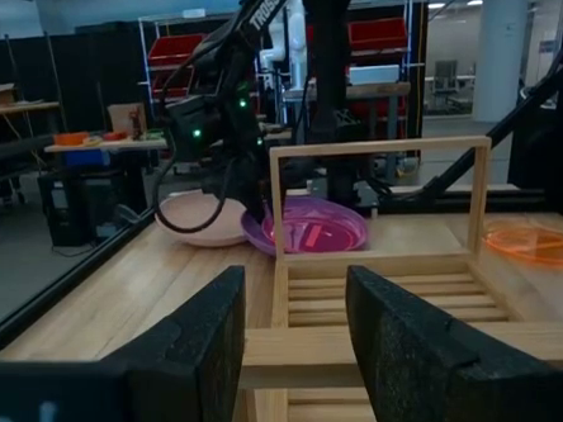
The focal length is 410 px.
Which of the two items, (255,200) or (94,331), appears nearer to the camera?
(94,331)

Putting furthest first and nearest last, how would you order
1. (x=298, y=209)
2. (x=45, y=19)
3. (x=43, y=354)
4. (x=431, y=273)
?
(x=45, y=19), (x=298, y=209), (x=431, y=273), (x=43, y=354)

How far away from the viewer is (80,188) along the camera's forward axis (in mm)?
2975

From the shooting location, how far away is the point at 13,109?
333.2 cm

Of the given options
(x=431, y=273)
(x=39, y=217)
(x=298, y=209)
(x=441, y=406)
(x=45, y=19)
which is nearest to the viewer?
(x=441, y=406)

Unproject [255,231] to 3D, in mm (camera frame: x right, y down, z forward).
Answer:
(-39, 30, 593)

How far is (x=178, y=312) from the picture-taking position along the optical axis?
0.076 meters

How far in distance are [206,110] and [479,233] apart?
37.9 cm

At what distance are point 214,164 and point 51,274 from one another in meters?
2.526

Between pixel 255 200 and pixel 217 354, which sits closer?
pixel 217 354

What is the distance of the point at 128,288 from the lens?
532 mm

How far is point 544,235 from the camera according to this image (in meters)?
0.619

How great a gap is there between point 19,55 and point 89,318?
15.641 feet

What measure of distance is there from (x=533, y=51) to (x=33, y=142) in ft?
15.436

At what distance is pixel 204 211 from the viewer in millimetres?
686

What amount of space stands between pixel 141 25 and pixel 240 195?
409.1 centimetres

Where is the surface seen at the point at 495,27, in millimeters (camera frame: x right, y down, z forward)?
(2002, -1728, 3937)

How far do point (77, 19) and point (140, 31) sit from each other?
2.856 feet

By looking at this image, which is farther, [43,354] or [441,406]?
[43,354]

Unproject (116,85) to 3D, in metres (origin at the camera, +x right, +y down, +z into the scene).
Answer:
(-1.701, -1.284, 4.140)

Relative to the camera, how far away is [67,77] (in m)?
4.140

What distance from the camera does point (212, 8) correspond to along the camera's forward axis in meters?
4.255

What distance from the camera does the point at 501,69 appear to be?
399.2cm
